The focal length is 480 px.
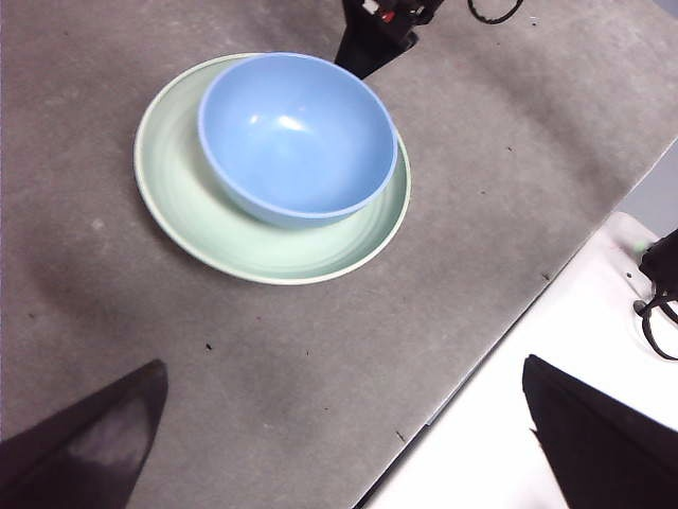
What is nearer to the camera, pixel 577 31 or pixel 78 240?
pixel 78 240

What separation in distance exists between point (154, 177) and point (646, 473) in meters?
0.367

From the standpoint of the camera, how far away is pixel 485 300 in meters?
0.440

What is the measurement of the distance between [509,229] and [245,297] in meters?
0.273

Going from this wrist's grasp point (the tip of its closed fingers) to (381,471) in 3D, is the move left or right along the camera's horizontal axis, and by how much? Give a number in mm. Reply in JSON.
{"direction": "right", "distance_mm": 24}

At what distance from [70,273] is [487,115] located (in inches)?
18.12

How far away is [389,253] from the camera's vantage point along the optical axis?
436 mm

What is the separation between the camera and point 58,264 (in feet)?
1.186

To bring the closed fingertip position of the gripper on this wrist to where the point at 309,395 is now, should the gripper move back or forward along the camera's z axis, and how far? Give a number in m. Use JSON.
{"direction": "forward", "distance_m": 0.238}

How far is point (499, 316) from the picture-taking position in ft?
1.428

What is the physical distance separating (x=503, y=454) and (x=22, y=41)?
1.843 feet

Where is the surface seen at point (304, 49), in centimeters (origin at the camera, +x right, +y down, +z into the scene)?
(-4.8, -23.1, 54.2)

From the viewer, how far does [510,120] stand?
22.47 inches

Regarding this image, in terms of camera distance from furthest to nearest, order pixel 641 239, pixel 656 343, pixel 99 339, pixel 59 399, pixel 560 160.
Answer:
1. pixel 560 160
2. pixel 641 239
3. pixel 656 343
4. pixel 99 339
5. pixel 59 399

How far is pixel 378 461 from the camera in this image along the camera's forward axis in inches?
13.76

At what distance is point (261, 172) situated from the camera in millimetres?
415

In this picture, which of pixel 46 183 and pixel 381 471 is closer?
pixel 381 471

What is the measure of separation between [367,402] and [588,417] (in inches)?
11.45

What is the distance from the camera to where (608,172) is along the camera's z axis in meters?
0.568

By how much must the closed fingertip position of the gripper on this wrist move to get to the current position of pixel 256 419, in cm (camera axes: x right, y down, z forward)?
(-6.5, 8.7, 22.1)

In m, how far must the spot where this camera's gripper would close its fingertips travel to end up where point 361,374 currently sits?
0.263

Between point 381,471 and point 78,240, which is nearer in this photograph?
point 381,471

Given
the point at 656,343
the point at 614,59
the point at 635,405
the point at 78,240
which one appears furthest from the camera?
the point at 614,59

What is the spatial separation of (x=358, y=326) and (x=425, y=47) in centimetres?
38.6

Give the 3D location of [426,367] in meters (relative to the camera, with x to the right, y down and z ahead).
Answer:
(0.065, 0.092, 0.394)

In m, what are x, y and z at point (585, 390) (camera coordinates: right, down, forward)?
(0.049, 0.028, 0.099)

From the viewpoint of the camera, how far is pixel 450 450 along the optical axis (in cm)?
36.5
